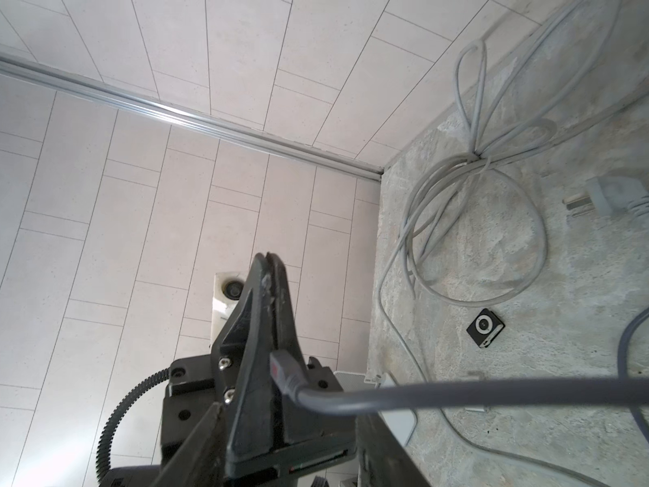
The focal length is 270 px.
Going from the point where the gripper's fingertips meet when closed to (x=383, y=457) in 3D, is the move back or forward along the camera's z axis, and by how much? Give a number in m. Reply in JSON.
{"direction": "back", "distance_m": 0.022}

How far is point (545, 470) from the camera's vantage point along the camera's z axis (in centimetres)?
29.7

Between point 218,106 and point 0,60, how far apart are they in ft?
1.545

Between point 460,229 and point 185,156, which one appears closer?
point 460,229

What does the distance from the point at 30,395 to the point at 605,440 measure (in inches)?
33.78

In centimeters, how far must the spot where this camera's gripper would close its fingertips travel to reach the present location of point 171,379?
8.8

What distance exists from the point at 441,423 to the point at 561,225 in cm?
29.6

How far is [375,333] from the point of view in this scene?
0.637 meters

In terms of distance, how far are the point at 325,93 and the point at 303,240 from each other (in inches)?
12.15

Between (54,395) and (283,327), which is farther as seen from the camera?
(54,395)

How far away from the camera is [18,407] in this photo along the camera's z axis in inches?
17.33

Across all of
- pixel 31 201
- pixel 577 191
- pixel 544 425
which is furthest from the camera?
pixel 31 201

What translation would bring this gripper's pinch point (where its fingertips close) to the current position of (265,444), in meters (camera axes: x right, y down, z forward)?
(-0.017, 0.037, 0.035)

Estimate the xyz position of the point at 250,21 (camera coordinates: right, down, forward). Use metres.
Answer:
(-0.123, -0.332, 0.444)

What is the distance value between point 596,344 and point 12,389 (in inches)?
35.47

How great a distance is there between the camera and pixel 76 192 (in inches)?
21.49

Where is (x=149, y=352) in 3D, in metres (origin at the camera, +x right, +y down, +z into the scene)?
(-0.382, 0.221, 0.535)

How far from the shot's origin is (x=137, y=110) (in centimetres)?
61.1

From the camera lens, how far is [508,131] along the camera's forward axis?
0.422 meters

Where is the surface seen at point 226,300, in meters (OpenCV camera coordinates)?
(-0.075, 0.040, 0.196)

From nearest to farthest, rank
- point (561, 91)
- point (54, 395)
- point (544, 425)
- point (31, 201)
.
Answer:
point (544, 425) < point (561, 91) < point (54, 395) < point (31, 201)

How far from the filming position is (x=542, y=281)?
348mm

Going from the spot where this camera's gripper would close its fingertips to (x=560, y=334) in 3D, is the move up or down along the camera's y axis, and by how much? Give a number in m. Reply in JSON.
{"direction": "down", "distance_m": 0.034}

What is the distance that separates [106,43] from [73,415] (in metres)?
0.688

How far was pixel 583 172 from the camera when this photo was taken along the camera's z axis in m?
0.338

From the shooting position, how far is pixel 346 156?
74.6 centimetres

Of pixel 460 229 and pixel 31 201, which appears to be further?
pixel 31 201
